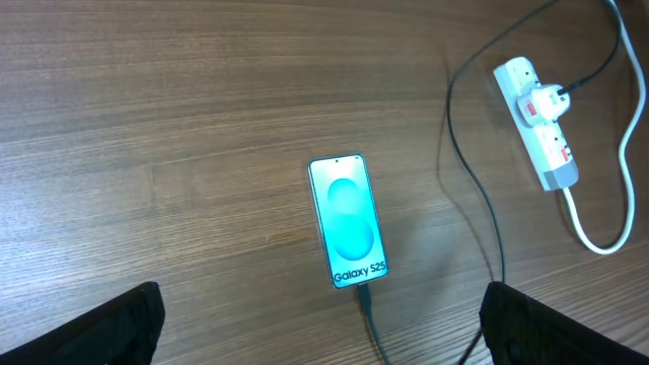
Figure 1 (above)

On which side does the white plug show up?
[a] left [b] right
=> b
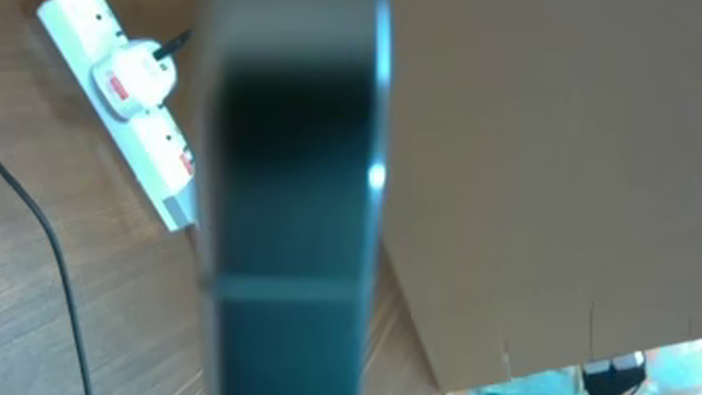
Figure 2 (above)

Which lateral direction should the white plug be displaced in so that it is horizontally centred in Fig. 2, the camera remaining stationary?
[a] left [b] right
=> b
